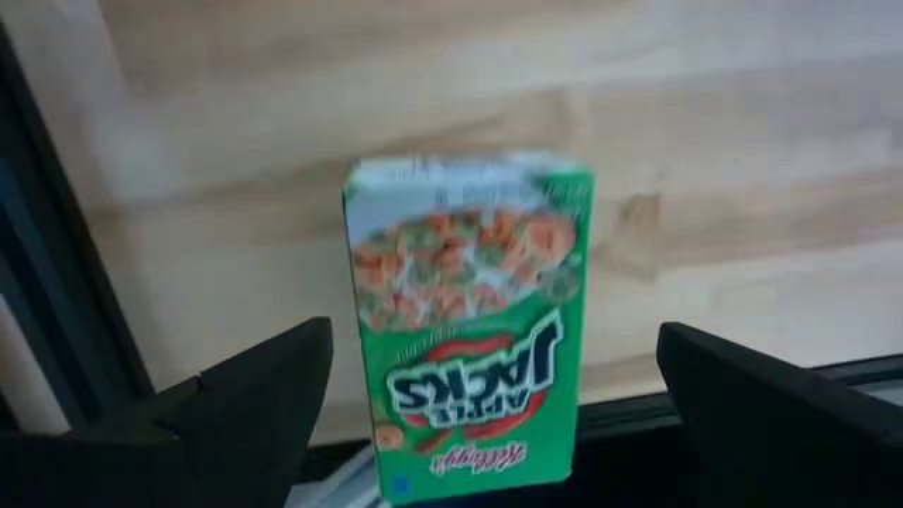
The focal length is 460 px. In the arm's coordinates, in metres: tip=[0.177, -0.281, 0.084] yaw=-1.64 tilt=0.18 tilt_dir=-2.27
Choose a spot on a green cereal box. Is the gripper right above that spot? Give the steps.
Green cereal box: pixel (466, 325)
Going straight down, the gripper lands at: (470, 268)
Offset right in the image ~ -0.003 m
Offset up in the image ~ -0.020 m
Image right, in the arm's axes = (cos(yaw), sin(yaw)) = (cos(-1.64), sin(-1.64)) = (-0.069, -0.998)
Image up, in the arm's axes = (-sin(yaw), cos(yaw)) = (0.998, -0.069)
Move = offset right * image right + offset up * image up = -0.003 * (-0.069, -0.998) + (-0.020) * (0.998, -0.069) = (-0.020, 0.004) m
Target = tip + move = (0.177, -0.281) + (-0.020, 0.004) = (0.157, -0.277) m
Length of the move = sqrt((-0.020)**2 + 0.004**2) = 0.02040 m
Lined up (within 0.02 m)? 0.02040 >= 0.02, so no
